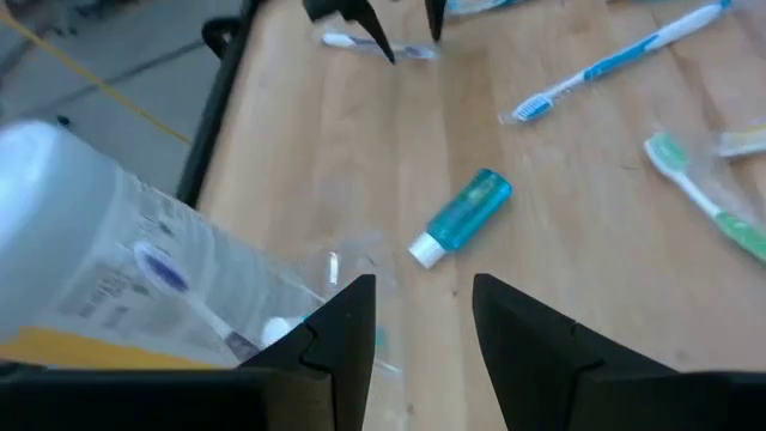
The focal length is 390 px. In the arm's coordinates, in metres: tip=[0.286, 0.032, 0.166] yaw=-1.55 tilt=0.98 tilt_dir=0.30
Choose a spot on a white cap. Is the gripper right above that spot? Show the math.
White cap: at (426, 249)
Spot straight below the gripper: (509, 389)
Offset right in the picture ≈ -0.040 m
Offset up in the picture ≈ 0.097 m
Picture right, in the arm's axes = (cos(yaw), sin(yaw)) = (cos(-1.55), sin(-1.55)) = (0.021, -1.000)
Picture up, in the arm's axes = (-sin(yaw), cos(yaw)) = (1.000, 0.021)
Move = offset right × picture right + offset up × picture up = -0.040 × (0.021, -1.000) + 0.097 × (1.000, 0.021) = (0.096, 0.042) m
New position = tip + move = (0.286, 0.032) + (0.096, 0.042) = (0.382, 0.074) m
Distance to move = √(0.096² + 0.042²) = 0.105 m
Lined up (within 0.02 m)? 0.105 ≥ 0.02, so no
